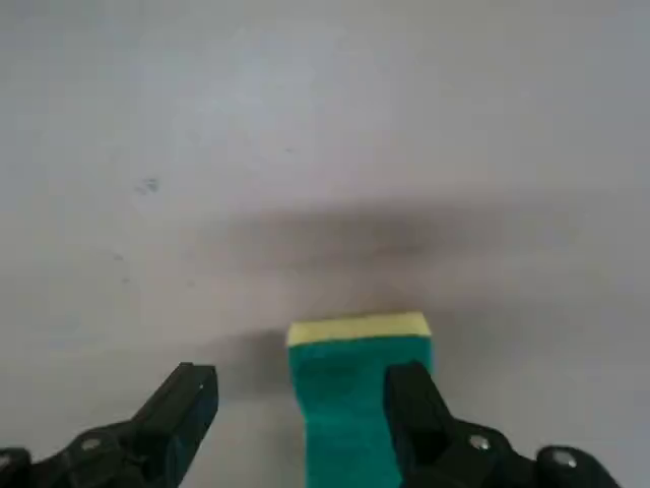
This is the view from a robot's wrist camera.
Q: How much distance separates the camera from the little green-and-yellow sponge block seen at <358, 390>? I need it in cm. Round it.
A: 19 centimetres
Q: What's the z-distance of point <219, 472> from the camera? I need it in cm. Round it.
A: 23 centimetres
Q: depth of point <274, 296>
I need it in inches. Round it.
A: 8 inches
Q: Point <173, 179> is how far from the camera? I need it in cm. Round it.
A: 20 centimetres
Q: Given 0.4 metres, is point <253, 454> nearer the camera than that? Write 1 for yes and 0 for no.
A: 1
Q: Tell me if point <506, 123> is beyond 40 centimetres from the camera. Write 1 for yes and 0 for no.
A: 0
